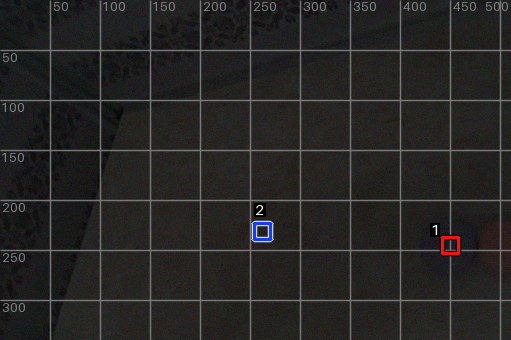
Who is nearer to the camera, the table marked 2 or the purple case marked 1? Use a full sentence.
Checking the table marked 2 against the purple case marked 1, the one with less depth is the purple case.

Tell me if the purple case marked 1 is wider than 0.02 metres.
yes

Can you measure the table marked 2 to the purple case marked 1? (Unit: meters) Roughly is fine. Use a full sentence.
distance from the table marked 2 to the purple case marked 1 is roughly 0.23 metres

